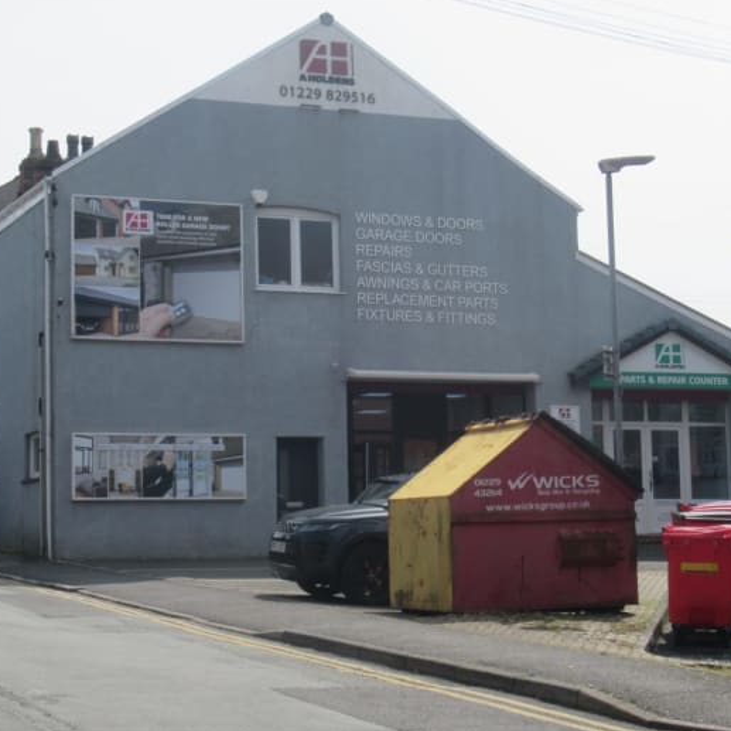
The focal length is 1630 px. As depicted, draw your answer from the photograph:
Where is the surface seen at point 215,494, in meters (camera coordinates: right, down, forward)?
(-2.73, 2.34, 29.79)

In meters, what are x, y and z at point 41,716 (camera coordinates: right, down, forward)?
(-1.97, 2.13, 9.98)

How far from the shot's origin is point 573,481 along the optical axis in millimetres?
17848

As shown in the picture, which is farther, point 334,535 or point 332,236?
point 332,236

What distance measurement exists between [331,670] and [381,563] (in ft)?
20.0

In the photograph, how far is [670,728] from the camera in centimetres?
1056

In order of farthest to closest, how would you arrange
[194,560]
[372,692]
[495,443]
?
[194,560], [495,443], [372,692]

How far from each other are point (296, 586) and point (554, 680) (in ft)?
35.2

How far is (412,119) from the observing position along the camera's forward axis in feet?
106

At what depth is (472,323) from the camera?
107 feet

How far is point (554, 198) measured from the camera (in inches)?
1340

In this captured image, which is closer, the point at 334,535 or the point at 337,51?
the point at 334,535

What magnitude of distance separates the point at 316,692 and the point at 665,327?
76.0ft

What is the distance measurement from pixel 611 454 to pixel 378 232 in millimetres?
6808

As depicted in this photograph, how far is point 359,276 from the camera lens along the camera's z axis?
3156cm

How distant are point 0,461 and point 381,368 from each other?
306 inches

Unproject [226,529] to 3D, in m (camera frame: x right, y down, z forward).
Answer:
(-2.52, 2.98, 29.76)

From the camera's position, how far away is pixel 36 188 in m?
30.3

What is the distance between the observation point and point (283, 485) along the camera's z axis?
30.8m

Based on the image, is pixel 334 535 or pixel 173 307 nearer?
pixel 334 535

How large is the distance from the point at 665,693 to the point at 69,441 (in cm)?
1872

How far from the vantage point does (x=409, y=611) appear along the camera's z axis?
18.0m

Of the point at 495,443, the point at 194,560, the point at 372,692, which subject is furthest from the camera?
the point at 194,560
